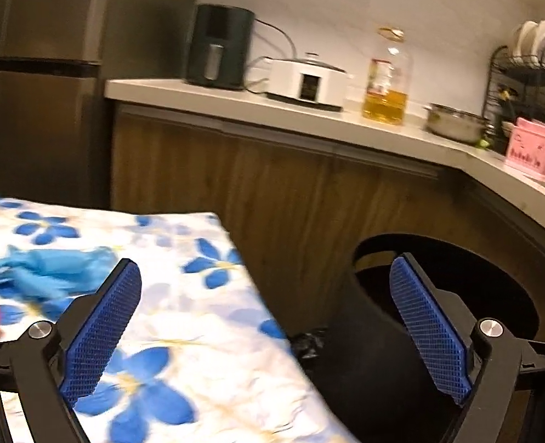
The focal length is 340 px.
Seen from the camera, the spot at (426,246) lies at a depth of 16 inches.
As far as I can tell, the spot at (512,98) is 41 inches from the camera.
In camera coordinates, the spot at (332,24) has a depth of 45 inches.
The actual distance between the spot at (172,92) and the spot at (426,246) is close to 27 inches.
Out of the spot at (31,233) and the spot at (172,92), closest to the camera is the spot at (31,233).
The real-world distance between the spot at (512,98) and the spot at (380,273) is approximately 46 inches.
Of the spot at (388,121) and the spot at (380,273), the one farther from the camera is the spot at (388,121).
